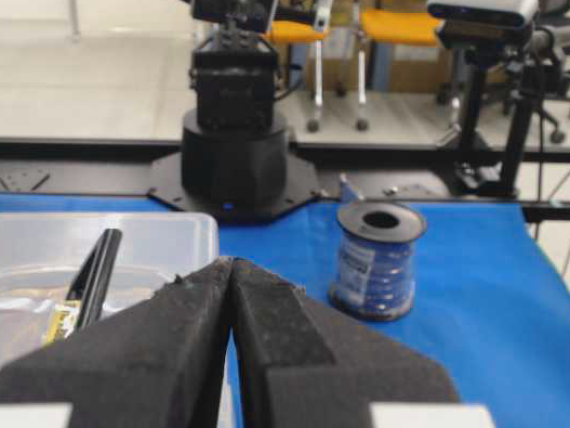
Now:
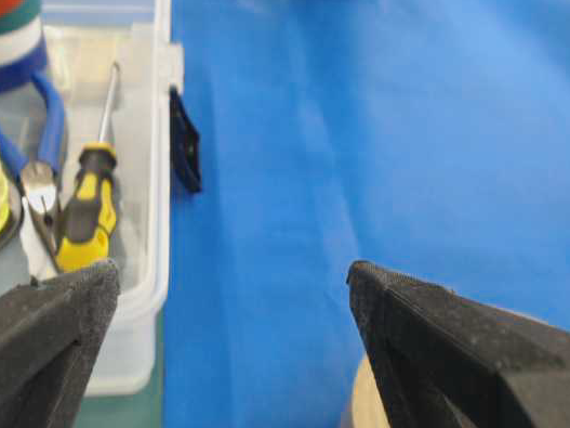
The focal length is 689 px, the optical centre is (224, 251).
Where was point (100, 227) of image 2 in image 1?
out of view
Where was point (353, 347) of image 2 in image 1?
out of view
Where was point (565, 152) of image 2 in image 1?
out of view
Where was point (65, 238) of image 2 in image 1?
out of view
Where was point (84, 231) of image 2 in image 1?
out of view
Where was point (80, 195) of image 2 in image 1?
out of view
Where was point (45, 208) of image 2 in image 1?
out of view
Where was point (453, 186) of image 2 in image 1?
out of view
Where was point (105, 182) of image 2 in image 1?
out of view
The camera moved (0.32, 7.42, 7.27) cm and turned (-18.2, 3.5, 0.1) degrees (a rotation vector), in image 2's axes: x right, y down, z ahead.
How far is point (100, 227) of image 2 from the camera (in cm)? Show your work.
Match in image 1: out of view, so can't triangulate
Estimated depth ~ 33.8 cm
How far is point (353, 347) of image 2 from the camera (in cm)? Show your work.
Match in image 1: out of view, so can't triangulate
Estimated depth ~ 33.0 cm
